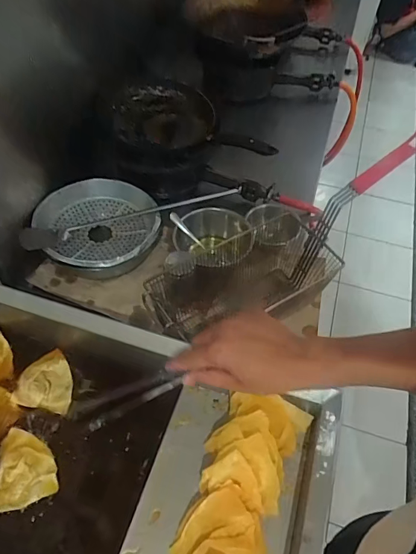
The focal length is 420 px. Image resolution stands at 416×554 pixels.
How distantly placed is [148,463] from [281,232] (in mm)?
623

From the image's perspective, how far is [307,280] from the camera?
0.883 metres

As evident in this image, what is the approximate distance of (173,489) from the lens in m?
0.579

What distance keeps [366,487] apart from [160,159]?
1.172 m

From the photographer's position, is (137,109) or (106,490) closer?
(106,490)

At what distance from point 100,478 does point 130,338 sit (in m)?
0.200

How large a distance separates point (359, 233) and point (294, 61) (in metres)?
0.846

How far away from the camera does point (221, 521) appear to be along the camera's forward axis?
0.511 m

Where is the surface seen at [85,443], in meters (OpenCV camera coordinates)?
(-0.179, 0.245, 0.613)

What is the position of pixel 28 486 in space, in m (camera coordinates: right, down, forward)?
(-0.249, 0.290, 0.579)

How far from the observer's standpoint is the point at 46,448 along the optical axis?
2.010 ft

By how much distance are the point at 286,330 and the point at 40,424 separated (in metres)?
0.407

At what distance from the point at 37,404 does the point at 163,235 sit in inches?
18.86

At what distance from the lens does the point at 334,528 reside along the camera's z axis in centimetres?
126.8

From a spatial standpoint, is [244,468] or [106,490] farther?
[106,490]

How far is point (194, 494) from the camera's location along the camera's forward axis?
56.6 centimetres

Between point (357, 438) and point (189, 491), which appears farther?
point (357, 438)

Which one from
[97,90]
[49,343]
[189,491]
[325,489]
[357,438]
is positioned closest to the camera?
[325,489]

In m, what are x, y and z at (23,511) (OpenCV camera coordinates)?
(-0.249, 0.318, 0.566)

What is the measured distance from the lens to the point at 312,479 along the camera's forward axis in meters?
0.514

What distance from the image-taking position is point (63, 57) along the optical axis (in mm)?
1250

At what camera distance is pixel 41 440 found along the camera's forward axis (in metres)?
0.622

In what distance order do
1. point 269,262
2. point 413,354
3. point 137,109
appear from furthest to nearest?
1. point 137,109
2. point 269,262
3. point 413,354
